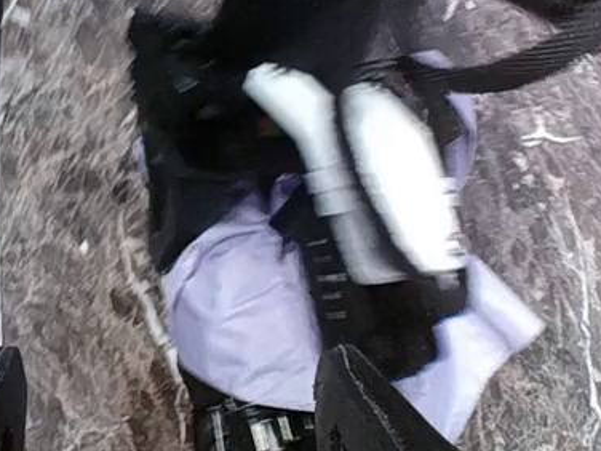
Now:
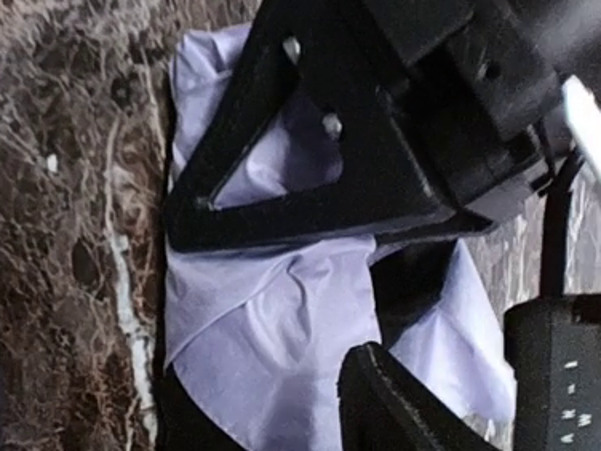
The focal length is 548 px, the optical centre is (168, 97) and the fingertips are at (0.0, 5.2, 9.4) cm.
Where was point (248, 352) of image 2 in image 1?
[188, 314]
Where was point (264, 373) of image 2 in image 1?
[198, 324]
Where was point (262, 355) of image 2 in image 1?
[195, 312]
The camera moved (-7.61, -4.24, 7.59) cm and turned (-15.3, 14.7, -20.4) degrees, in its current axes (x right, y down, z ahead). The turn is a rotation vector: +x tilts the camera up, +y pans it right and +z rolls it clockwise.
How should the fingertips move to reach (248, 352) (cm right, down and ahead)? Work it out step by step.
In image 1: (188, 314)
Lens distortion: noticeable, but triangulation still works here
With the camera's turn undone = (188, 314) rotated by (15.3, -14.7, 20.4) degrees = (0, 134)
Disparity in x = 0 − 248 = -248 px
Pixels from centre = 0 − 168 = -168 px
Depth = (focal length × move right − pixels from centre × move ahead) / disparity = (548 × (-7.61) − (-168) × 7.59) / (-248) = (-4170.28 − (-1275.12)) / (-248) = -2895.16 / (-248) = 11.7 cm
Right of the camera ≈ 1.8 cm
Down from the camera ≈ 5.9 cm
From the fingertips = (right, down, depth) − fingertips = (1.8, 5.9, 11.7) − (0.0, 5.2, 9.4) = (1.8, 0.7, 2.3) cm
Between the fingers? no
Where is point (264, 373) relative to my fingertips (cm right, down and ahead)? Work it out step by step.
In image 1: (198, 324)
Lens distortion: noticeable, but triangulation still works here
With the camera's turn undone = (198, 324) rotated by (15.3, -14.7, 20.4) degrees = (7, 145)
Disparity in x = 7 − 264 = -257 px
Pixels from centre = 7 − 168 = -161 px
Depth = (focal length × move right − pixels from centre × move ahead) / disparity = (548 × (-7.61) − (-161) × 7.59) / (-257) = (-4170.28 − (-1221.99)) / (-257) = -2948.29 / (-257) = 11.5 cm
Right of the camera ≈ 2.2 cm
Down from the camera ≈ 6.4 cm
From the fingertips = (right, down, depth) − fingertips = (2.2, 6.4, 11.5) − (0.0, 5.2, 9.4) = (2.2, 1.2, 2.1) cm
Between the fingers? no
